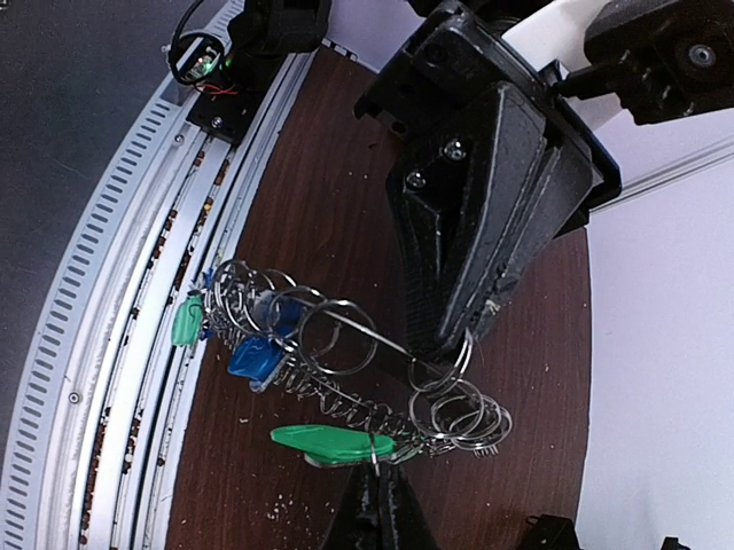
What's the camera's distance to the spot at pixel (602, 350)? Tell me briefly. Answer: Looking through the camera, the spot at pixel (602, 350) is about 27.2 inches away.
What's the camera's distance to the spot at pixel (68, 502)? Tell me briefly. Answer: Looking through the camera, the spot at pixel (68, 502) is about 8.8 inches away.
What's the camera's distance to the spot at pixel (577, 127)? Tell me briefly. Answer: Looking through the camera, the spot at pixel (577, 127) is about 4.8 inches away.
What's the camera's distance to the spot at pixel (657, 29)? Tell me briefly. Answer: Looking through the camera, the spot at pixel (657, 29) is about 2.5 inches away.
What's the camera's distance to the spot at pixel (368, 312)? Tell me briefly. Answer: Looking through the camera, the spot at pixel (368, 312) is about 17.4 inches away.
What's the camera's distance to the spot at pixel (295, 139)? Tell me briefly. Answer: Looking through the camera, the spot at pixel (295, 139) is about 17.5 inches away.
